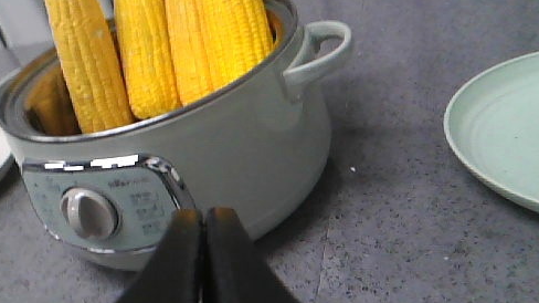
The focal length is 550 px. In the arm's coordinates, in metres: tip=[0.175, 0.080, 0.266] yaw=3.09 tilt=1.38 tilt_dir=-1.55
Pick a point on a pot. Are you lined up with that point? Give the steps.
Pot: at (246, 148)
Going straight down, the gripper lands: below the image
Error right in the image ≈ -0.008 m
Error up in the image ≈ 0.190 m
Image right, in the arm's axes = (cos(yaw), sin(yaw)) = (cos(3.09), sin(3.09)) = (-0.999, 0.052)
Image up, in the arm's axes = (-sin(yaw), cos(yaw)) = (-0.052, -0.999)
Move = error right × image right + error up × image up = -0.008 × (-0.999, 0.052) + 0.190 × (-0.052, -0.999) = (-0.002, -0.190) m
New position = tip + move = (0.175, 0.080) + (-0.002, -0.190) = (0.173, -0.110) m
Length of the move = √((-0.002)² + (-0.190)²) = 0.190 m
Lined up (within 0.02 m)? 0.190 ≥ 0.02, so no
